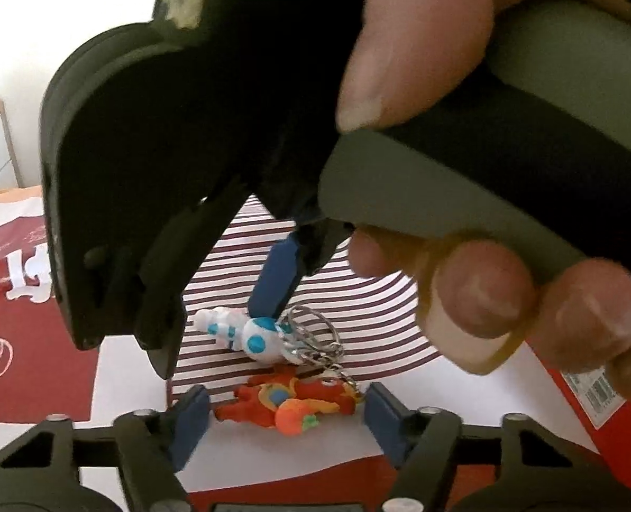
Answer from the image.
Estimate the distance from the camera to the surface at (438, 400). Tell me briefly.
The surface at (438, 400) sits 16.8 centimetres from the camera.
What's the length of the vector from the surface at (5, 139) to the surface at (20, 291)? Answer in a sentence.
Measured in 3D, the distance from the surface at (5, 139) to the surface at (20, 291) is 88.0 centimetres.
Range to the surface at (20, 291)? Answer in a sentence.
The distance between the camera and the surface at (20, 291) comes out to 20.2 centimetres.
